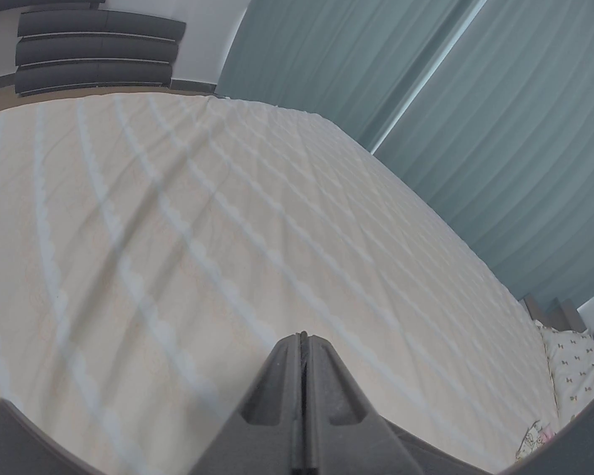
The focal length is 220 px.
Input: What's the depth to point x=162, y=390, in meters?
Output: 0.131 m.
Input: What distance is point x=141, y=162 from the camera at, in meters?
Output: 0.261 m.
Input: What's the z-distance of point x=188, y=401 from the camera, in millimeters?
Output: 135 mm.
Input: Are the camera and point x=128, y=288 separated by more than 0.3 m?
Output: No.
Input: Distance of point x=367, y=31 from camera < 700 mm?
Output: No.
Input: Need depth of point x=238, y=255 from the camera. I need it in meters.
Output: 0.250 m.
